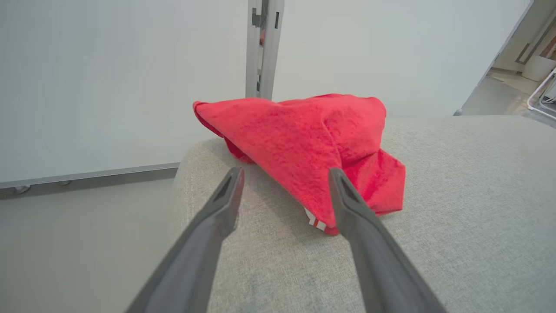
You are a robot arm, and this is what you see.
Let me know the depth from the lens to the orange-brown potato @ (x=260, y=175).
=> I can't tell, because I don't see any orange-brown potato.
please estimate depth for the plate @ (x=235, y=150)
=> There isn't a plate in this view.
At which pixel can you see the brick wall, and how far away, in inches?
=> I can't tell, because I don't see any brick wall.
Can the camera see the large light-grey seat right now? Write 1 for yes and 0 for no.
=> 1
